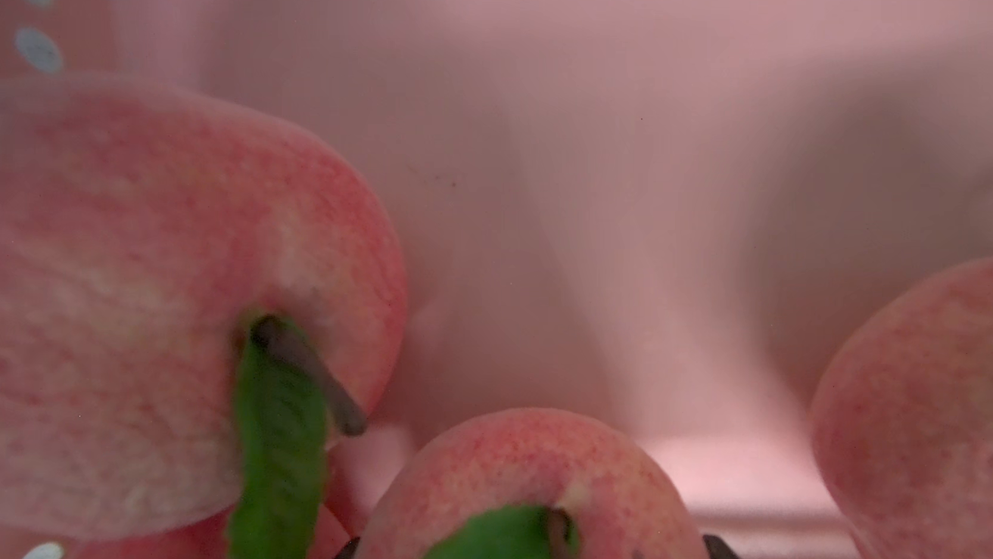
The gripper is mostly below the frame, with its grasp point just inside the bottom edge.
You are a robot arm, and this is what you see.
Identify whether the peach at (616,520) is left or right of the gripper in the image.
right
